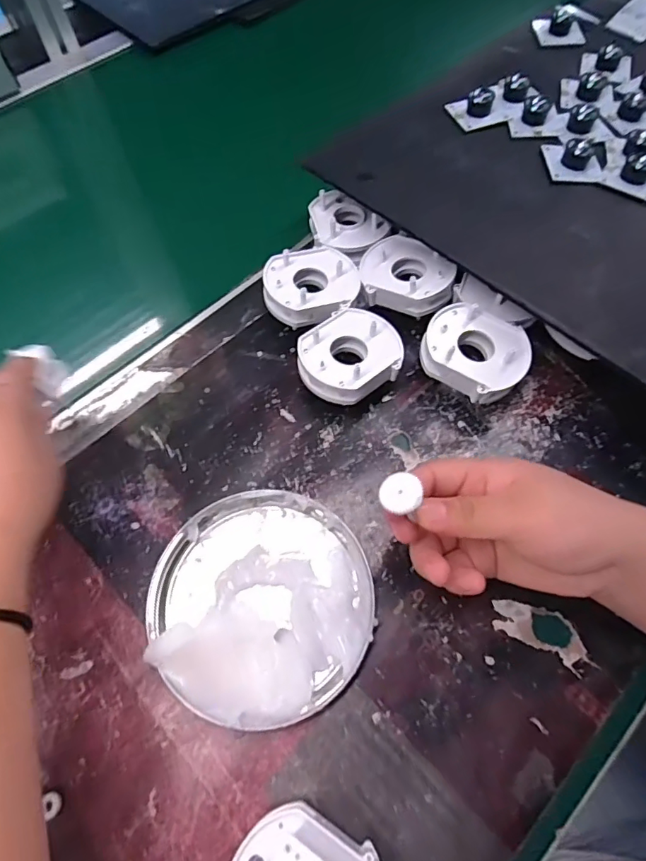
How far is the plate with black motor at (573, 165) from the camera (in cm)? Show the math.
Edges: (544, 161), (599, 161)
True span ≈ 4.3 cm
Span in the image = 599 - 544 = 55 px
Focal length ≈ 500 px
Distance = focal length × true span / span in the image = 500 × 4.3 / 55 = 39.1 cm
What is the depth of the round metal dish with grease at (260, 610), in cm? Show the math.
Edges: (259, 489), (259, 731)
True span ≈ 14.1 cm
Span in the image = 731 - 489 = 242 px
Distance = focal length × true span / span in the image = 500 × 14.1 / 242 = 29.1 cm
